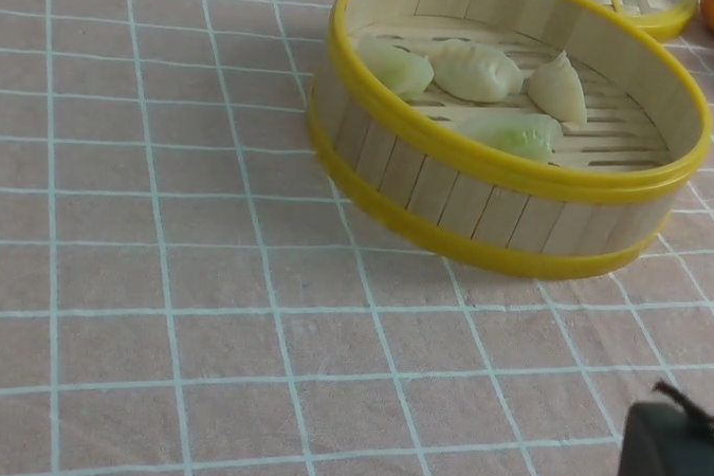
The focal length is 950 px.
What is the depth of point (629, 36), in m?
0.60
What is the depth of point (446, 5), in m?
0.63
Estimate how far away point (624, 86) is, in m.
0.61
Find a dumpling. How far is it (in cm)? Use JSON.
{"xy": [478, 74], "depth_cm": 56.3}
